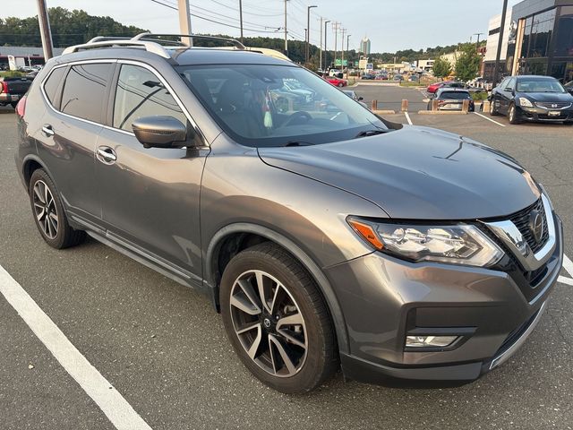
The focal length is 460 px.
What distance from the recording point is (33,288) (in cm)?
369

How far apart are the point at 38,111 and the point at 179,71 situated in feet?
6.59

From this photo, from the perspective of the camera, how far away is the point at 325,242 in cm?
202

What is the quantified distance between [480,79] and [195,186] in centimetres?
6561

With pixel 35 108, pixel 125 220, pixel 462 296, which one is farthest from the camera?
pixel 35 108

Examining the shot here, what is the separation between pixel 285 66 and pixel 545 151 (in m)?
7.73

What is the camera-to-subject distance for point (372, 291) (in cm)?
193

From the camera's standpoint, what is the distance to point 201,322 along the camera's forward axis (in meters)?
3.20

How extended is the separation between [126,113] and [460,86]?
2835 cm

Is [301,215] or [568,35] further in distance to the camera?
[568,35]

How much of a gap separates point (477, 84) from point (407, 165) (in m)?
61.0

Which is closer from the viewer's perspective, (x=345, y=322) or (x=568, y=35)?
(x=345, y=322)

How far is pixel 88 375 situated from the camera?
104 inches

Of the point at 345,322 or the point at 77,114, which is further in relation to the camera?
the point at 77,114

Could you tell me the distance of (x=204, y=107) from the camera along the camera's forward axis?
2.71 m

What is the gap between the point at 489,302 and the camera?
1.91 metres

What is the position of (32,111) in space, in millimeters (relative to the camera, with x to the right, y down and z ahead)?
(-2340, -953, 4273)

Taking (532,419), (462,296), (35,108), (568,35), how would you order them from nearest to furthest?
(462,296), (532,419), (35,108), (568,35)

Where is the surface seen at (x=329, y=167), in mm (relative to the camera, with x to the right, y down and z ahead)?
(210, -228, 2246)

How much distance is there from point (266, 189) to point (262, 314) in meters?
0.69

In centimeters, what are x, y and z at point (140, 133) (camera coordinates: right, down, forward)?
(-81, -45, 256)

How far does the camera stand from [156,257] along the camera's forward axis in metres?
3.05

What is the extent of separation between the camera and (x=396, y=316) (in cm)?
190
